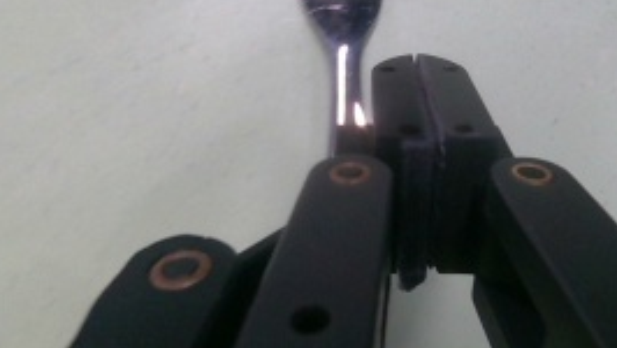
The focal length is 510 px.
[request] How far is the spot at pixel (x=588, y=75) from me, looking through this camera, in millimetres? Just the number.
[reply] 139
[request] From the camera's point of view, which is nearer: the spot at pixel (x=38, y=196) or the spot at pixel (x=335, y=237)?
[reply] spot at pixel (x=335, y=237)
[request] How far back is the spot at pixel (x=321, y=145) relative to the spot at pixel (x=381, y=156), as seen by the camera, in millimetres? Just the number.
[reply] 46
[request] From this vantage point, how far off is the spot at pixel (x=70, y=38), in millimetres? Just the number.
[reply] 131
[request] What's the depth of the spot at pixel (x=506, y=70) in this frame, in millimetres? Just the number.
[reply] 138
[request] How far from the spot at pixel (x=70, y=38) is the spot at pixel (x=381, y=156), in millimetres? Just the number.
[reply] 90
